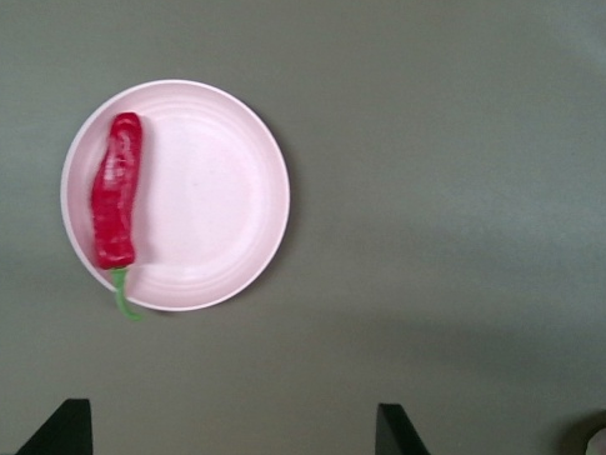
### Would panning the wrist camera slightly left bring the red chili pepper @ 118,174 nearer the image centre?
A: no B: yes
B

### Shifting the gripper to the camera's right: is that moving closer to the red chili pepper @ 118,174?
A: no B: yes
A

